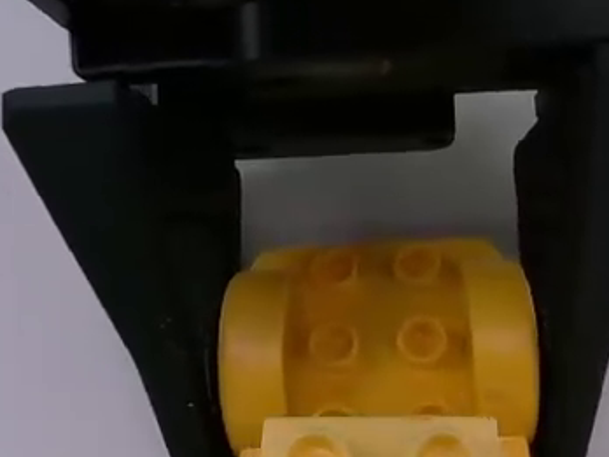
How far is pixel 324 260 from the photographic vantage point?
0.421 feet

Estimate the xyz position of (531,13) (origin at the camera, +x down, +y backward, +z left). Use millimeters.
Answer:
(-30, -96, -32)

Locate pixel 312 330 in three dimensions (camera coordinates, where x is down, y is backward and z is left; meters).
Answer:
(0.018, -0.123, -0.002)

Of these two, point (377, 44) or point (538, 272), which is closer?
point (377, 44)

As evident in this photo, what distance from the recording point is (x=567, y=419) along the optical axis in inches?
4.45

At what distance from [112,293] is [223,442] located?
0.035 m

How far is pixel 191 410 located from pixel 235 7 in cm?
6.6

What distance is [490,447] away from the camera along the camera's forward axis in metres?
0.090

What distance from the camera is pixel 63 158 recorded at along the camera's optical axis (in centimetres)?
10.6

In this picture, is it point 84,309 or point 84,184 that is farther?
point 84,309

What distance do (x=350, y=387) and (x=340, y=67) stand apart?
0.053 meters

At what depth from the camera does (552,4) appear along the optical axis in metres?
0.095

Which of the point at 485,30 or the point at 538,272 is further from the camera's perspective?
the point at 538,272

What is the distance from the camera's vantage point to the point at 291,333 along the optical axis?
0.397ft

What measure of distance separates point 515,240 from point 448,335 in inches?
2.01

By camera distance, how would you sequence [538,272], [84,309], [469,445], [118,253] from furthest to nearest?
[84,309]
[538,272]
[118,253]
[469,445]

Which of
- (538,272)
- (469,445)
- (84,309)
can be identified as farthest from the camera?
(84,309)

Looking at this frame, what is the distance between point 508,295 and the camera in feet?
0.375

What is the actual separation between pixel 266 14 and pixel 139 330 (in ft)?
0.174

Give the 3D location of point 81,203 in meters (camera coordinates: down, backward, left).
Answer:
(-0.003, -0.108, 0.033)

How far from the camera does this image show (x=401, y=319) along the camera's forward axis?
0.121m

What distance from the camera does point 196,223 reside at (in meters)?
0.127
